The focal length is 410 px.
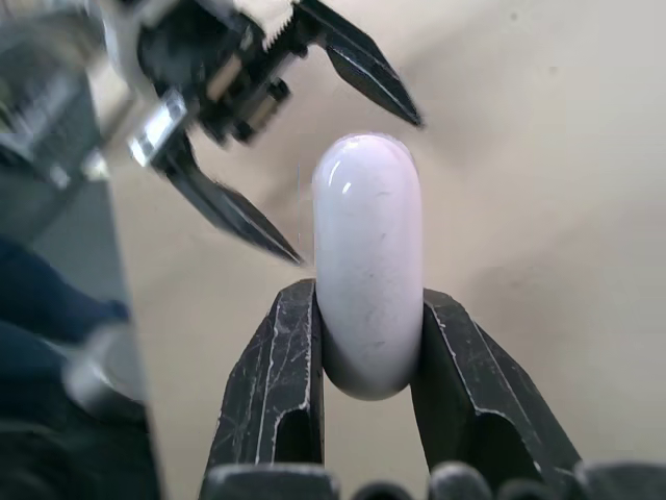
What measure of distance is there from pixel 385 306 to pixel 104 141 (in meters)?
0.303

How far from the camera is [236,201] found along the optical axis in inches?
6.54

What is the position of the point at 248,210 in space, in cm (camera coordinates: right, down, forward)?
(-3.5, -1.7, 16.7)

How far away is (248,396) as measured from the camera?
0.197ft

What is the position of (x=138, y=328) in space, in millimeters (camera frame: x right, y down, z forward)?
(-100, 40, 208)

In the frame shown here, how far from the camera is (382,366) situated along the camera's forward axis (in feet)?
0.234

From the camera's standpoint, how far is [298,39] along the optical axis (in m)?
0.174

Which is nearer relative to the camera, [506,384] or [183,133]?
[506,384]

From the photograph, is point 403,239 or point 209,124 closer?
point 403,239

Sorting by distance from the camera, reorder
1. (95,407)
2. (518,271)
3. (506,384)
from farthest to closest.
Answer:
(95,407), (518,271), (506,384)

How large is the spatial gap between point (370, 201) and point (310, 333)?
25 millimetres

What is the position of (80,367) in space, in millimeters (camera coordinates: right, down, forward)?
(-199, 91, 317)

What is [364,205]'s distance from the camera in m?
0.071

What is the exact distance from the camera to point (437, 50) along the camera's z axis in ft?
0.678

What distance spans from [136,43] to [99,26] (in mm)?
16

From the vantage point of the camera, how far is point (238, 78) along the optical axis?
6.77 inches

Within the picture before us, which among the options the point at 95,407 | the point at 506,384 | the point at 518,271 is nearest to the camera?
the point at 506,384

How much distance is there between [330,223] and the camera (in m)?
0.074

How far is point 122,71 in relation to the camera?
176 millimetres

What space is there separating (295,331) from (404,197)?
0.099 feet

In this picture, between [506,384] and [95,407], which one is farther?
[95,407]

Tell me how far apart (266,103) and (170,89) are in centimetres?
4.2

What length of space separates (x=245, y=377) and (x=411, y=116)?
130 millimetres
